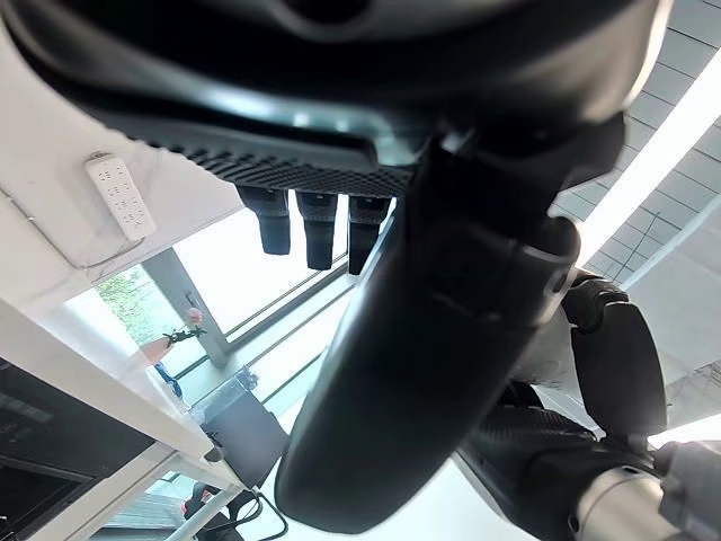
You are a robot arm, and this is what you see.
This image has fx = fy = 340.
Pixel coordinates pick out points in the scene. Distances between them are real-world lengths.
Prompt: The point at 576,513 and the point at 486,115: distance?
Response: 0.249 meters.

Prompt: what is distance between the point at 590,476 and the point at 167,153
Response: 0.990 meters.

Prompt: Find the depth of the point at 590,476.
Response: 0.213 meters.

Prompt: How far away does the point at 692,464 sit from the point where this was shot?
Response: 0.155 meters.

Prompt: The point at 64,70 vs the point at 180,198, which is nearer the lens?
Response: The point at 64,70.

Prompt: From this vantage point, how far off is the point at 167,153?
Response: 0.834 meters.

